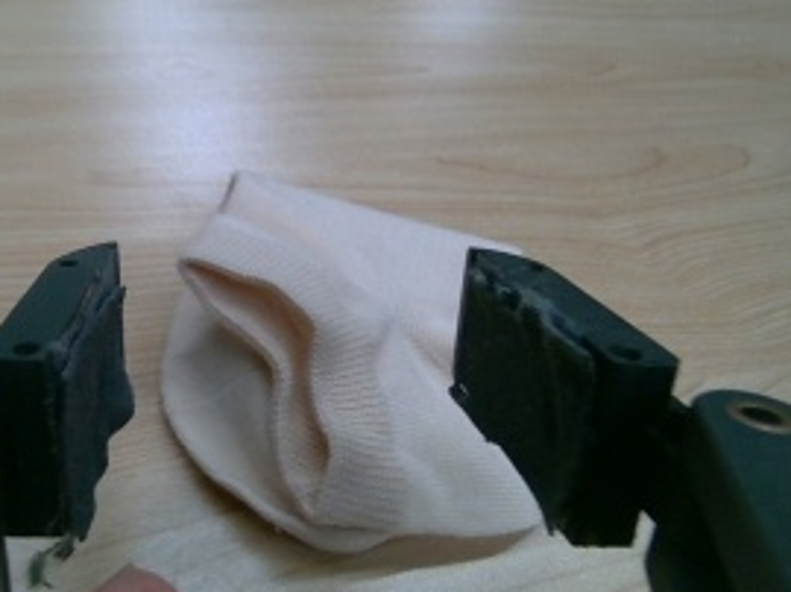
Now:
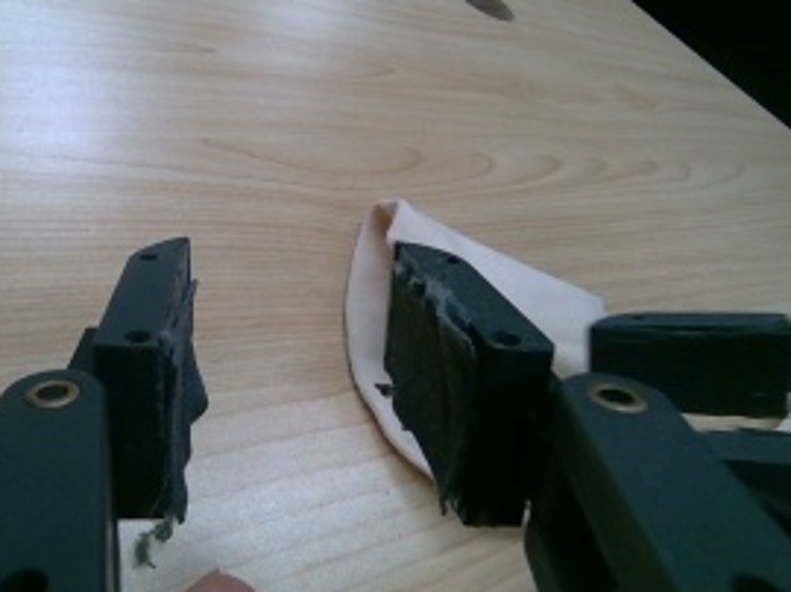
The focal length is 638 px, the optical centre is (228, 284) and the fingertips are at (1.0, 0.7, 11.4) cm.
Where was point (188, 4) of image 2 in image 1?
[388, 26]
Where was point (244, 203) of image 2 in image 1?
[487, 218]
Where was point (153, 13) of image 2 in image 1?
[349, 39]
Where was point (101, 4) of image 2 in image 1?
[287, 37]
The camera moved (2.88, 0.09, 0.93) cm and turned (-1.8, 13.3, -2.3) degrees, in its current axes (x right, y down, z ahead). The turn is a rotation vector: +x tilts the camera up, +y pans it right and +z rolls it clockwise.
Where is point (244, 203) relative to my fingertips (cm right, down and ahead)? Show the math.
In image 1: (487, 218)
Lens distortion: small
Without the rotation = (487, 218) rotated by (1.8, -13.3, 2.3) degrees = (330, 209)
Disparity in x = 330 - 244 = 86 px
Pixels from centre = 330 - 228 = 102 px
Depth = (focal length × move right - pixels from centre × move ahead) / disparity = (638 × 2.88 - 102 × 0.93) / 86 = (1837.44 - 94.86) / 86 = 1742.58 / 86 = 20.3 cm
Right of the camera = (x - centre x) × depth / focal length = (244 - 228) × 20.3 / 638 = 0.5 cm
Down from the camera = (y - centre y) × depth / focal length = (203 - 284) × 20.3 / 638 = -2.6 cm
From the fingertips = (right, down, depth) - fingertips = (0.5, -2.6, 20.3) - (1.0, 0.7, 11.4) = (-0.5, -3.3, 8.9) cm
If I closed now, would that point be between the fingertips? no
